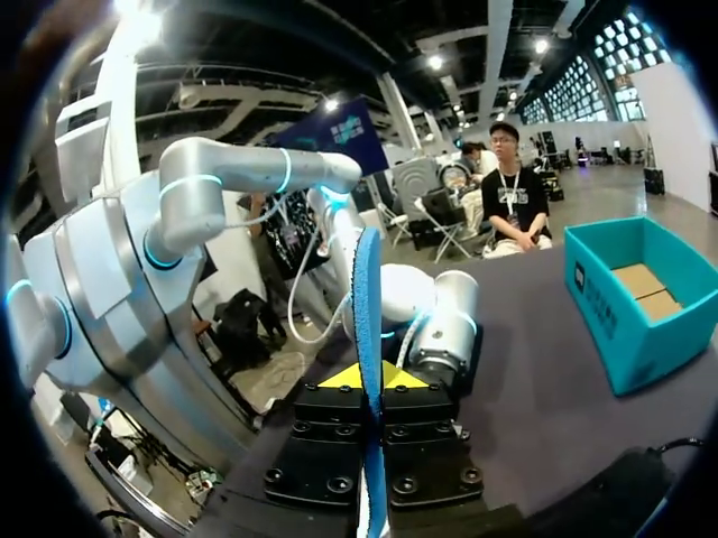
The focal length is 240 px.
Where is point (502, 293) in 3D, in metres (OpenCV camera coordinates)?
(0.327, 0.045, 0.545)

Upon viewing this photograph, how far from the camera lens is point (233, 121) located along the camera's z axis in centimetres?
362.5

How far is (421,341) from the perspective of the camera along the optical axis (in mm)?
338

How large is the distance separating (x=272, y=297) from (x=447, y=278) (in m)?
3.057

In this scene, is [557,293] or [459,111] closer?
[557,293]

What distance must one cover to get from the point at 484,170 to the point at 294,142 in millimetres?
1813

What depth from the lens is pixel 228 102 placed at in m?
3.120

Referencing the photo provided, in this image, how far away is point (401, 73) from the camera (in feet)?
14.840

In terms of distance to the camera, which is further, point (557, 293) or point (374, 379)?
point (557, 293)

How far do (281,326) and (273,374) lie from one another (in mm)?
604

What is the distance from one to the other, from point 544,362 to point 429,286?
0.839 feet

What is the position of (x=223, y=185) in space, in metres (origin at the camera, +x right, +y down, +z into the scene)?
(-0.272, -0.163, 0.341)

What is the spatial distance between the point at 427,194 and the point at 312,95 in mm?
4850

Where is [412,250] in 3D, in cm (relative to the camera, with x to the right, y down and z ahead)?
(55.7, -37.4, 346.3)

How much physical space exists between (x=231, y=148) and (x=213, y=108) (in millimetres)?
4920

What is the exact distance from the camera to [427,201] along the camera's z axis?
98.55 inches

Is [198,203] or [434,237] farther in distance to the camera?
[434,237]

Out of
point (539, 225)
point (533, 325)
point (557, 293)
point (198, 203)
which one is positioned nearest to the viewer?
point (198, 203)

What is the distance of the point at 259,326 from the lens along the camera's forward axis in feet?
7.492

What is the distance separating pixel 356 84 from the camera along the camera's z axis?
4.637 meters

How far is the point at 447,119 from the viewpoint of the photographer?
17.176ft

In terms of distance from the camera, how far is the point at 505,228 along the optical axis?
1.275 metres

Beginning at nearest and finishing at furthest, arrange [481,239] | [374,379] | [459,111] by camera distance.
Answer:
[374,379] → [481,239] → [459,111]
